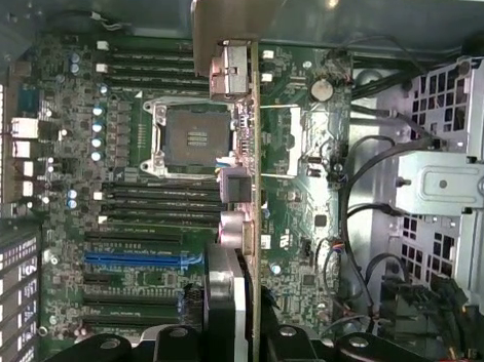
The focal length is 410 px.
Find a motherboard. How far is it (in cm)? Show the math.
Location: (123, 165)
Endpoints: (21, 195), (336, 195)
Size in the image = 336 - 21 = 315 px
True size ≈ 29.1 cm
Depth = focal length · true size / size in the image = 410 · 29.1 / 315 = 37.9 cm
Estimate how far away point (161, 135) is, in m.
0.375
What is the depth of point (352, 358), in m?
0.096
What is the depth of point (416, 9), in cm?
25.8
